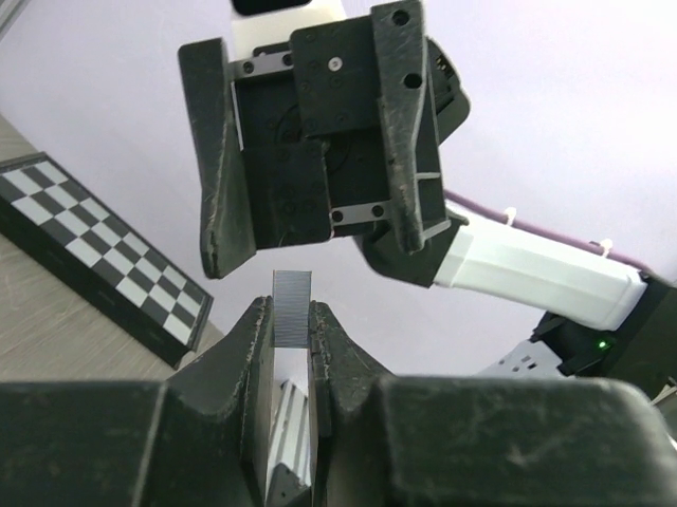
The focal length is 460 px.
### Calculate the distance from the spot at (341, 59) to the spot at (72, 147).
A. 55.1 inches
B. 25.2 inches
B

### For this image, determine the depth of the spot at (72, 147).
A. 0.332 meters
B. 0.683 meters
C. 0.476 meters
B

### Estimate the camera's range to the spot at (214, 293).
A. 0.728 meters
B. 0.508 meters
A

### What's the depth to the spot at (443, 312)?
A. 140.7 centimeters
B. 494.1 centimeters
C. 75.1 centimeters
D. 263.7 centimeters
C

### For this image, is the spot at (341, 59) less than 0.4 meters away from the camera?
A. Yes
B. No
A

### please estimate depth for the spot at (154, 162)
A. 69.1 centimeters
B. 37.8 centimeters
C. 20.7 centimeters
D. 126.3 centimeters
A

